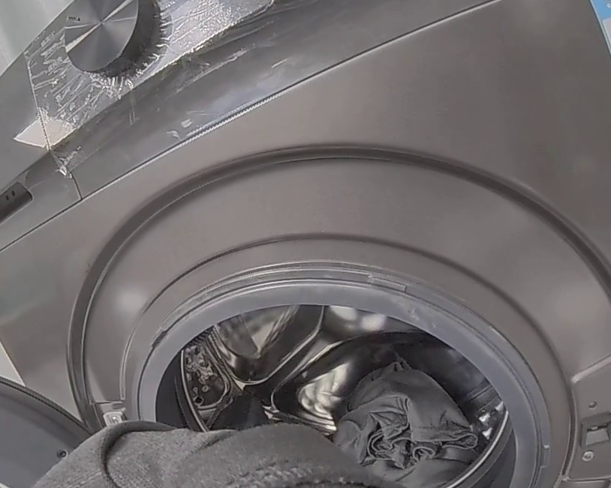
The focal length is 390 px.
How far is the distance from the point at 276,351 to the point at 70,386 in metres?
0.359

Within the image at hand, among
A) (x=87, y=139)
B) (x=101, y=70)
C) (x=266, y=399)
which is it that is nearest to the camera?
(x=101, y=70)

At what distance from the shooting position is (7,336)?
1.030 ft

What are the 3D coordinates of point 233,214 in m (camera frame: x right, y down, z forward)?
(-0.043, -0.018, 0.235)

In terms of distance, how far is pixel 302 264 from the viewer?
23.9 centimetres

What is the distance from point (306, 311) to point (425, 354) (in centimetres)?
18.1

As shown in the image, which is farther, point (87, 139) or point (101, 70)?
point (87, 139)

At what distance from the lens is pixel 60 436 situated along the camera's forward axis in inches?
10.71

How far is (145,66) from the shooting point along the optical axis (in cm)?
19.7

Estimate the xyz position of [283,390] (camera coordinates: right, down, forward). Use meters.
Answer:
(-0.030, 0.249, 0.650)

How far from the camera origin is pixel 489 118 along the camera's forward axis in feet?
0.617

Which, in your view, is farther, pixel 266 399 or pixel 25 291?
pixel 266 399

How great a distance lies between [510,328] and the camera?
227 mm

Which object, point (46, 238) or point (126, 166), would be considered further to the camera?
point (46, 238)

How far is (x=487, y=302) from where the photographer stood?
22.5 cm

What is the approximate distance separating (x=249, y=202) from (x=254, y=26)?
9.7cm

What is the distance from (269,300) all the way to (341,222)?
2.57 inches

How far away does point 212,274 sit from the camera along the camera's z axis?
254 mm

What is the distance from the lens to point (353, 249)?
0.760 ft

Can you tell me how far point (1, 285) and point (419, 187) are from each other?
14.13 inches

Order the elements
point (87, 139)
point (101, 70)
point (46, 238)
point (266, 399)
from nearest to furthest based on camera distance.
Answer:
point (101, 70) → point (87, 139) → point (46, 238) → point (266, 399)

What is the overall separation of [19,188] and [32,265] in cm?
7.0

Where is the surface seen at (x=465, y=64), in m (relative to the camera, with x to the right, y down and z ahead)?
(0.079, -0.083, 0.182)
